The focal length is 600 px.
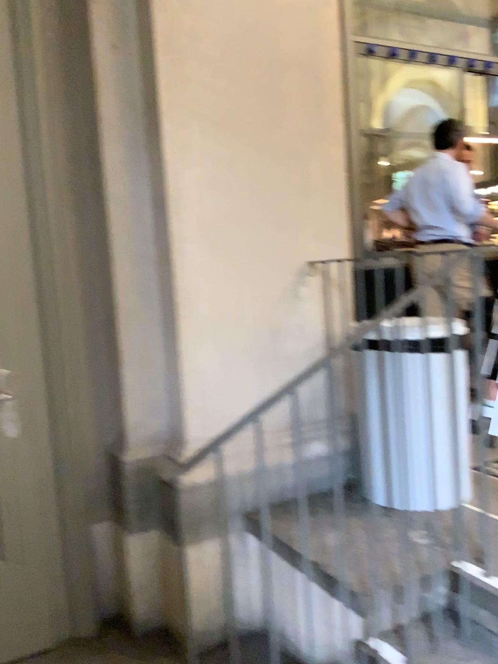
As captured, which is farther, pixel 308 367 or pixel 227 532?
pixel 308 367

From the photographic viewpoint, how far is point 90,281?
8.35ft

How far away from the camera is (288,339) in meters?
2.62

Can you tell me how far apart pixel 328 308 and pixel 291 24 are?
124 centimetres

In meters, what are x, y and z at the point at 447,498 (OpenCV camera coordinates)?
(0.78, 0.66, 2.37)

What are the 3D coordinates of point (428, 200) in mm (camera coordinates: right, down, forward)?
(1065, -782, 3538)

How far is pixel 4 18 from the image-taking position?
2.20m

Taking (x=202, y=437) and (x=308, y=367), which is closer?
(x=202, y=437)

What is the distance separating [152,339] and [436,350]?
3.64ft

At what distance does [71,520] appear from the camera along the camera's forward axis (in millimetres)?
2481

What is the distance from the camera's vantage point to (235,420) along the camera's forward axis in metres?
2.51

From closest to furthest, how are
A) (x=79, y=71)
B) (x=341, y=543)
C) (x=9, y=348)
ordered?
(x=341, y=543), (x=9, y=348), (x=79, y=71)

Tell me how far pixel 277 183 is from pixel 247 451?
1.14m

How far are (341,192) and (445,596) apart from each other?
1705mm

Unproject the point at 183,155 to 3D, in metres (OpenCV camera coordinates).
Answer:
(-0.26, -0.69, 2.33)

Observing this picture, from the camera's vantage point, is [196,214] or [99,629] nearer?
[196,214]

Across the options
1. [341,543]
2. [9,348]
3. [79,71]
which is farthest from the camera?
[79,71]

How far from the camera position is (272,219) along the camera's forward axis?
8.37 ft

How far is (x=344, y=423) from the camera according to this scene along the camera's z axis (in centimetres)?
264

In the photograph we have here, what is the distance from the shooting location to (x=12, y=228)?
226 centimetres

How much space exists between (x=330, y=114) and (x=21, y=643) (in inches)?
100

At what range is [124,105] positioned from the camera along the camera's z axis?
7.80 feet

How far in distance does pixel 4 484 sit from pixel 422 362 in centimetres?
167
